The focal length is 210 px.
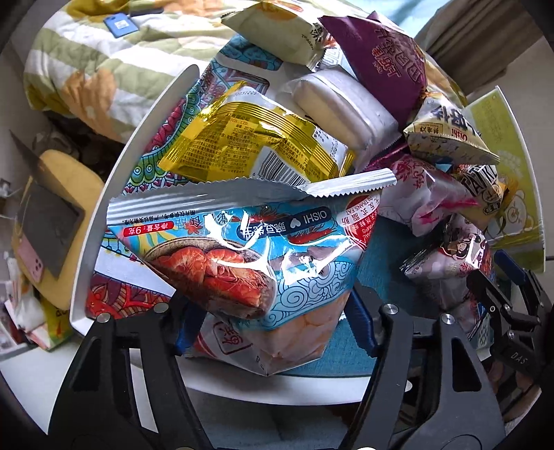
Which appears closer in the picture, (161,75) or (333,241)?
(333,241)

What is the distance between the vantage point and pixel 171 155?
0.393 ft

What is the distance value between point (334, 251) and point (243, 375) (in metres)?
0.100

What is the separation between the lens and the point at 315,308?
0.070 meters

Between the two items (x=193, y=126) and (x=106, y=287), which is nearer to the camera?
(x=106, y=287)

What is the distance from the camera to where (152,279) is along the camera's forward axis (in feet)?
0.332

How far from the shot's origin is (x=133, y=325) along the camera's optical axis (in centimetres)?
6.2

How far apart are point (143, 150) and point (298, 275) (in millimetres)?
121

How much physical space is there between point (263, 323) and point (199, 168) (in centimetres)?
9.5

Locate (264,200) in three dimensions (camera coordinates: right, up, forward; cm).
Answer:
(-0.4, 0.5, 7.6)

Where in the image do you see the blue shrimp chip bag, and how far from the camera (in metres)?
(242, 249), 0.068 metres

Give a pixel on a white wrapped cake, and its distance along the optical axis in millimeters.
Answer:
(346,104), 152 millimeters

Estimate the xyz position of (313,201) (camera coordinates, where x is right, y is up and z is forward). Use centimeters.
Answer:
(1.4, 0.4, 7.9)

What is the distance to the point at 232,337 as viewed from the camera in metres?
0.095

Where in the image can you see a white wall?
[114,194]

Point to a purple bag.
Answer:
(381, 62)

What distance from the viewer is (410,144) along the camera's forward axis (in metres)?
0.151

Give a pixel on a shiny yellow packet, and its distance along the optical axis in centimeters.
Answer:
(256,145), 11.7 centimeters

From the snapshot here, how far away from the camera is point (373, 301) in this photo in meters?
0.080

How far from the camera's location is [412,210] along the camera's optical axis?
14.6cm

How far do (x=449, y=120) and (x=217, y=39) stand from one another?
21.32 inches

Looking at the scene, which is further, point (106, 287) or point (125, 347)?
point (106, 287)
